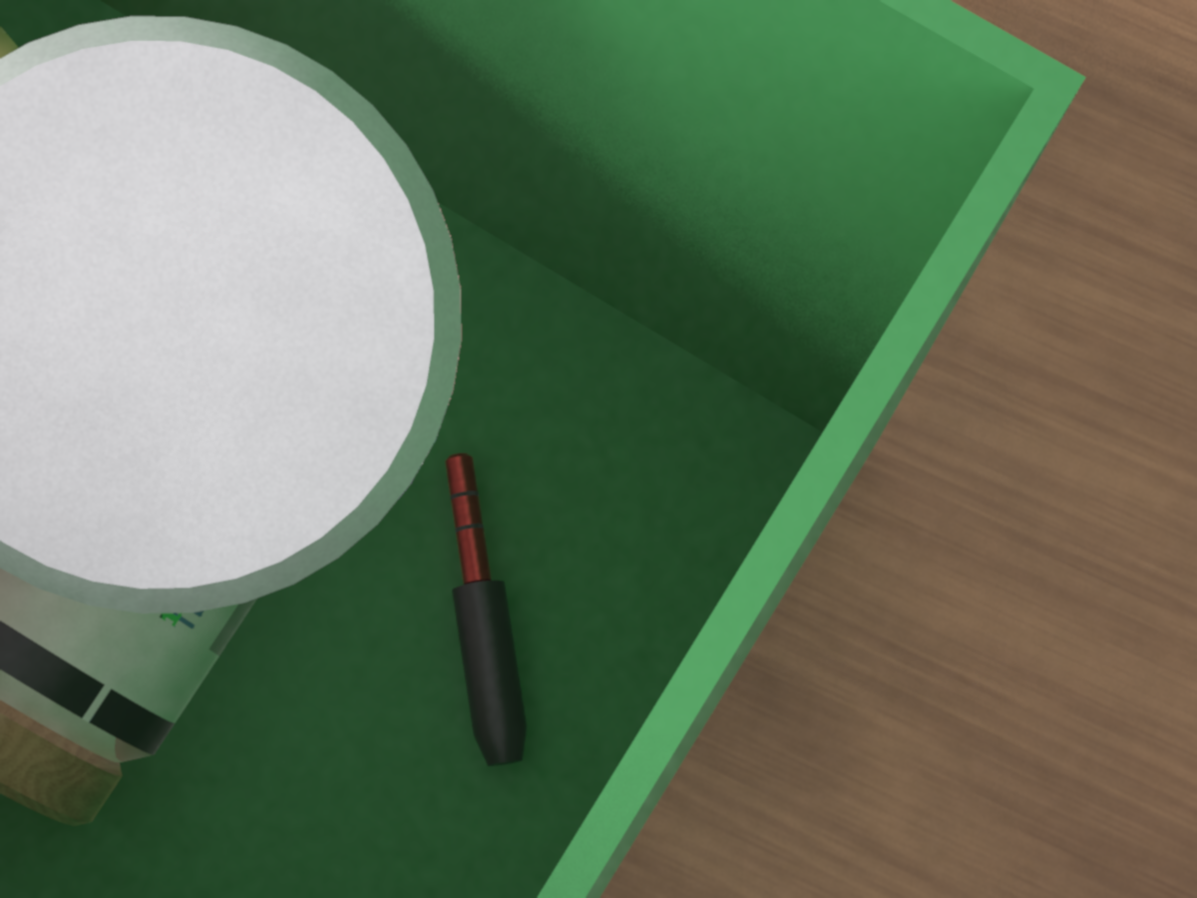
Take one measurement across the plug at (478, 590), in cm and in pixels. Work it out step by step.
Real size ≈ 7.0 cm
Endpoints: (457, 453), (505, 764)
Size in the image = sqrt((505 - 457)^2 + (764 - 453)^2) = 315 px
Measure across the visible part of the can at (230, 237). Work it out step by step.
Real size ≈ 8.2 cm
Endpoints: (230, 26), (230, 605)
Size in the image = 605 - 26 = 579 px
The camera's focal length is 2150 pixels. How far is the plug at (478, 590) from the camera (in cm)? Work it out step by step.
Distance = focal length * real size / size in the image = 2150 * 7.0 / 315 = 47.8 cm
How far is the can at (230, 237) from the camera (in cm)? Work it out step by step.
Distance = focal length * real size / size in the image = 2150 * 8.2 / 579 = 30.4 cm
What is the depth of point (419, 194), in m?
0.31
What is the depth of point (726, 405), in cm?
49.0
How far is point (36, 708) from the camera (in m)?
0.41
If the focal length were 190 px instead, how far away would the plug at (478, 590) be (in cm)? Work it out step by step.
Distance = focal length * real size / size in the image = 190 * 7.0 / 315 = 4.2 cm
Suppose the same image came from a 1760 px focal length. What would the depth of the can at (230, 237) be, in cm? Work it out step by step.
Distance = focal length * real size / size in the image = 1760 * 8.2 / 579 = 24.9 cm
